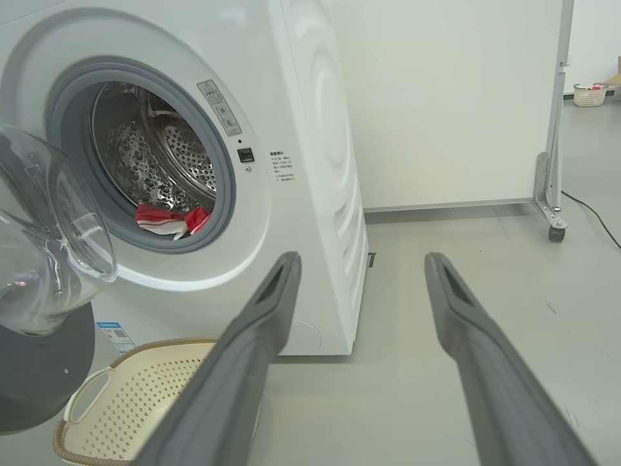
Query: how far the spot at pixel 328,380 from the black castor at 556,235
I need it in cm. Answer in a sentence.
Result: Taking depth into account, the spot at pixel 328,380 and the black castor at 556,235 are 73.6 cm apart.
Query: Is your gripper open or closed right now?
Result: Your gripper is open.
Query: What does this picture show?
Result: It shows an open front-loading washing machine with a red and white cloth item inside, a laundry basket below it, and your two gripper fingers in the foreground.
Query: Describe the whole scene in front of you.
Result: A white front-loading washing machine stands on the left with its round door open and something red and white made of cloth in the drum. A cream basket with holes sits on the grey floor beneath the door. Behind the machine is a large white panel on a wheeled stand, and another small basket is visible in the far background on the right.
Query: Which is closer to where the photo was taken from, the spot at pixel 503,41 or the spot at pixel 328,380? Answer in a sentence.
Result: Out of the spot at pixel 503,41 and the spot at pixel 328,380, closest to the camera is the spot at pixel 328,380.
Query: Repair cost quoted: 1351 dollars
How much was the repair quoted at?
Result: The repair was quoted at 1351 dollars.
